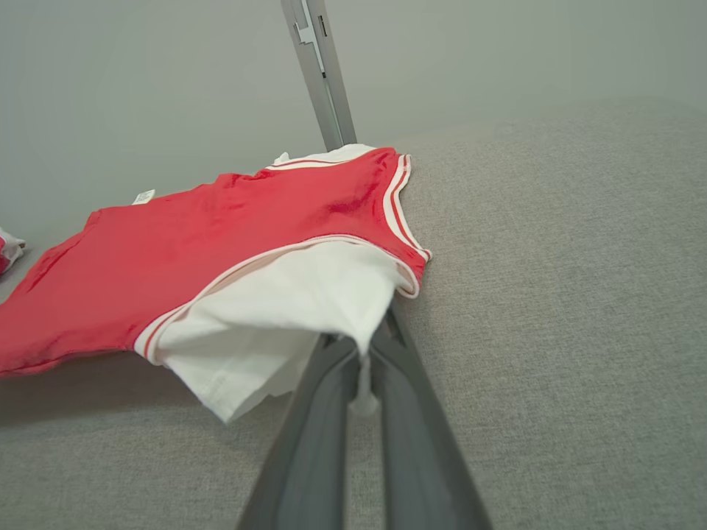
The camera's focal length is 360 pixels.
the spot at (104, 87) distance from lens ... 753 millimetres
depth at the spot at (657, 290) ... 210 millimetres
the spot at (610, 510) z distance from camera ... 149 millimetres
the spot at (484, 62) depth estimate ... 712 millimetres
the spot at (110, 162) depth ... 857 millimetres
